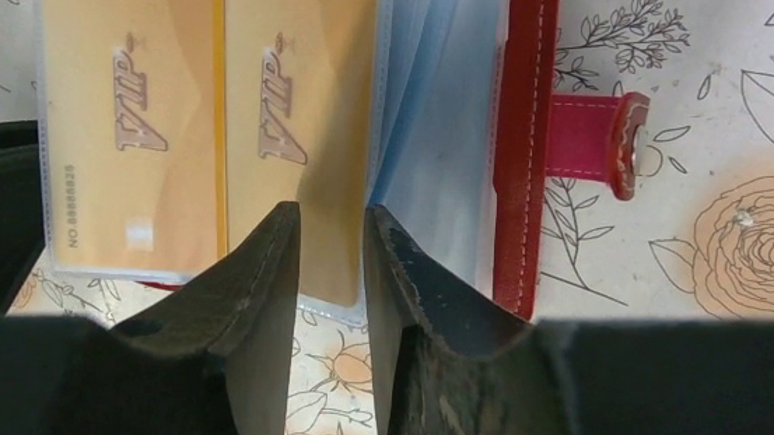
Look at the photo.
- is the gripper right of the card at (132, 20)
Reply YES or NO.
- YES
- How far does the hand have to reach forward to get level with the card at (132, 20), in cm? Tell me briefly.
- The approach depth from the fingertips to the card at (132, 20) is about 5.1cm.
